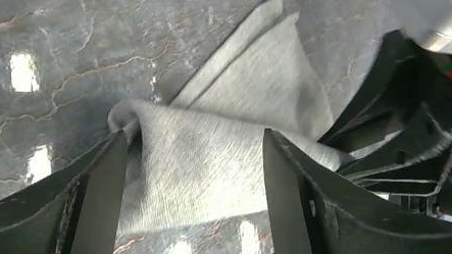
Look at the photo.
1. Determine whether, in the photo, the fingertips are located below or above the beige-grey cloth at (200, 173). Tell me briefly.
The fingertips appear above the beige-grey cloth at (200, 173) in the photo.
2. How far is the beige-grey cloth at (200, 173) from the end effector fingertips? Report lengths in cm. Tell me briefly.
The gap from the gripper tips to the beige-grey cloth at (200, 173) is around 6.3 cm.
